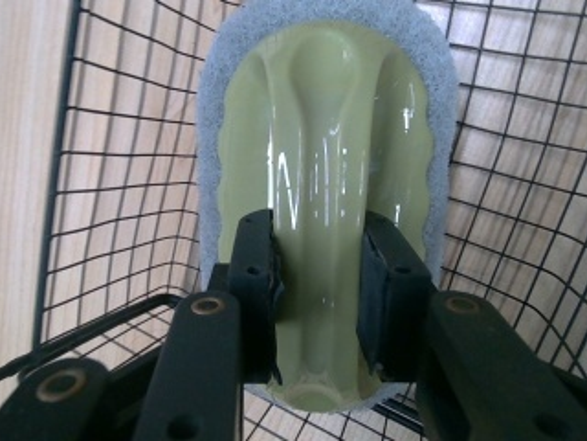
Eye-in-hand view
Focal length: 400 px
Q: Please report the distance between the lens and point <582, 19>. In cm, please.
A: around 13 cm
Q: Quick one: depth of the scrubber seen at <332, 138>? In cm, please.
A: around 9 cm
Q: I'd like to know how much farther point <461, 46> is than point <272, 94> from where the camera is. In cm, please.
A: around 5 cm
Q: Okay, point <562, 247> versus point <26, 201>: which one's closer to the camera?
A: point <562, 247>
